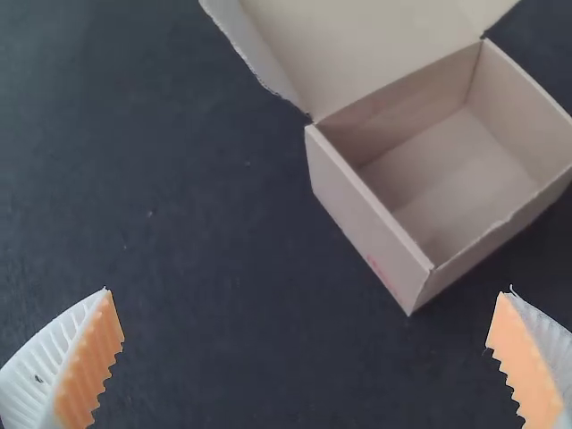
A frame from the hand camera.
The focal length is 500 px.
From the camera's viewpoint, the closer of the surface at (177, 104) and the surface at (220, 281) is the surface at (220, 281).
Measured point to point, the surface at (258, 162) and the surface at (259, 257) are 87 millimetres apart.
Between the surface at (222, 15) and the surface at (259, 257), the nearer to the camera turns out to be the surface at (222, 15).
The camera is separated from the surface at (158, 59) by 480 millimetres.
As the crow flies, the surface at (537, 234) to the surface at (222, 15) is 294 millimetres.
